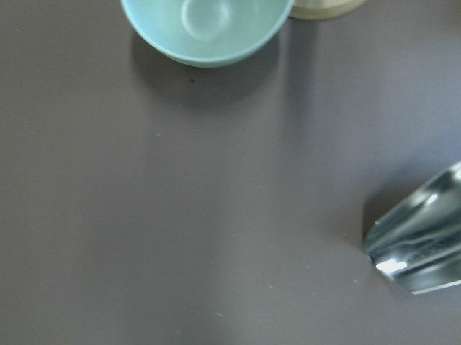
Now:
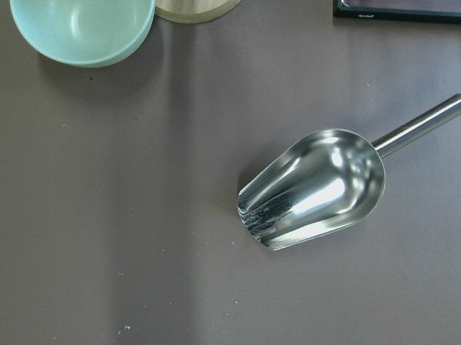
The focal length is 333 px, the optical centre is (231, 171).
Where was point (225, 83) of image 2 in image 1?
[351, 92]
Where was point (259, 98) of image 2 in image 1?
[391, 110]
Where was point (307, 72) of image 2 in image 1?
[447, 83]
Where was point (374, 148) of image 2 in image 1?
out of view
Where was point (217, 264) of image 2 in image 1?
[336, 307]
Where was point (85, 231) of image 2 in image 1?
[179, 262]
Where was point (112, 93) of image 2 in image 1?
[217, 99]
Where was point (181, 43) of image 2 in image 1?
[299, 42]
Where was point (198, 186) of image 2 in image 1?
[316, 213]
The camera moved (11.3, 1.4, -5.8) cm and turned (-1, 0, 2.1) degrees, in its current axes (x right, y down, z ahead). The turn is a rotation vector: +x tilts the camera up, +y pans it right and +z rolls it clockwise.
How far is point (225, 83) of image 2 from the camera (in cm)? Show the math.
In image 1: (351, 92)
Lens distortion: small
Corrected for the turn = (351, 92) rotated by (1, 0, -2.1) degrees = (348, 81)
Disparity in x = 348 - 225 = 123 px
Pixels from centre = 348 - 231 = 117 px
Depth = (focal length * move right - pixels from centre * move ahead) / disparity = (333 * 11.3 - 117 * (-5.8)) / 123 = (3762.9 - (-678.6)) / 123 = 4441.5 / 123 = 36.1 cm
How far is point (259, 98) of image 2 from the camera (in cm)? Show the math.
In image 1: (391, 110)
Lens distortion: small
Corrected for the turn = (391, 110) rotated by (1, 0, -2.1) degrees = (389, 98)
Disparity in x = 389 - 259 = 130 px
Pixels from centre = 389 - 231 = 158 px
Depth = (focal length * move right - pixels from centre * move ahead) / disparity = (333 * 11.3 - 158 * (-5.8)) / 130 = (3762.9 - (-916.4)) / 130 = 4679.3 / 130 = 36.0 cm
